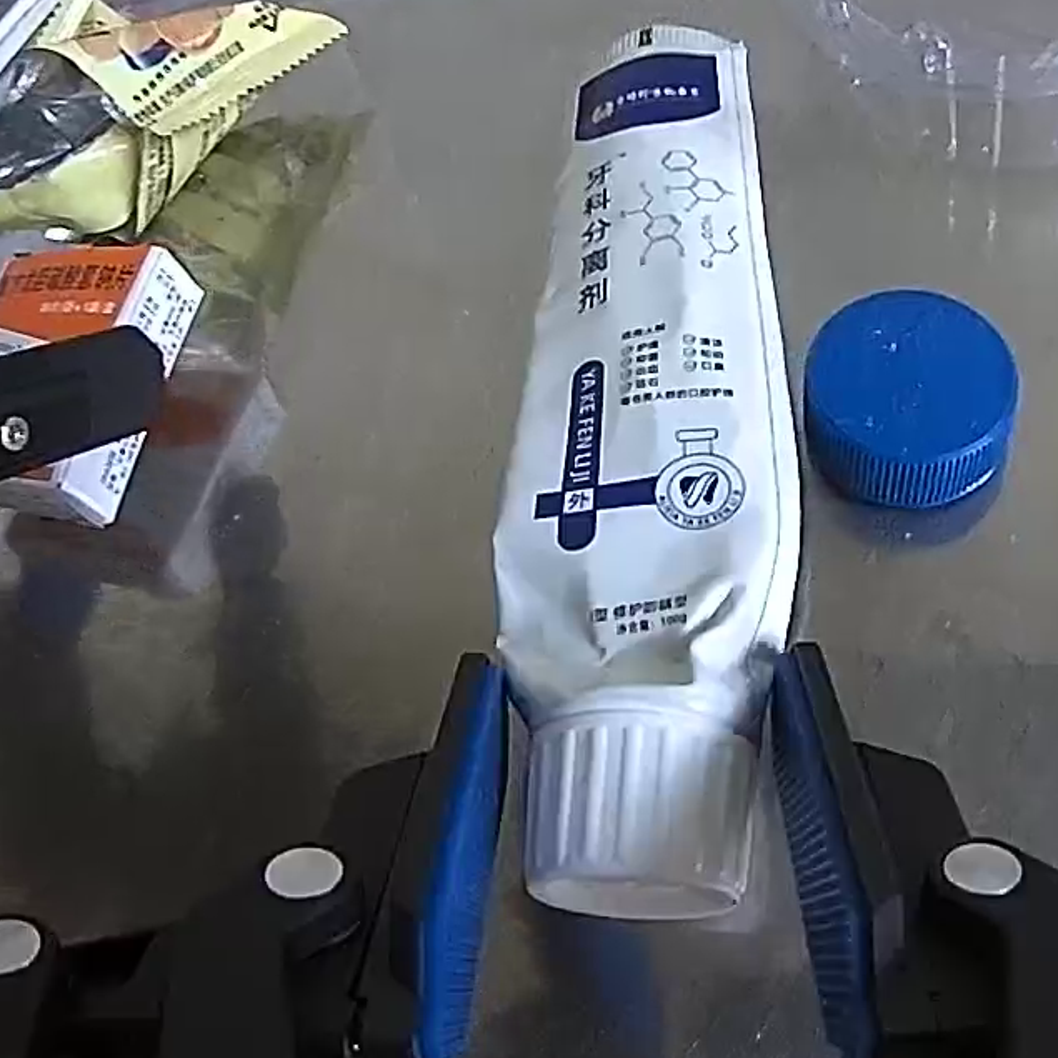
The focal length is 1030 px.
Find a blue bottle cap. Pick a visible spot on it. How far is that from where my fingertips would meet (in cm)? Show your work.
Where the fingertips would meet: pixel (659, 702), depth ≈ 12.9 cm
Blue bottle cap: pixel (907, 379), depth ≈ 14.2 cm
Forward = object depth - fingertip depth = 14.2 - 12.9 = 1.3 cm
Right of the fingertips ≈ 3.5 cm
Down from the fingertips ≈ -4.2 cm
Total distance = √(forward² + right² + down²) = √(1.3² + 3.5² + (-4.2)²) = 5.6 cm
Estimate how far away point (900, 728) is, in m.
0.128
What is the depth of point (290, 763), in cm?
14.0
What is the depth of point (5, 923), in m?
0.062
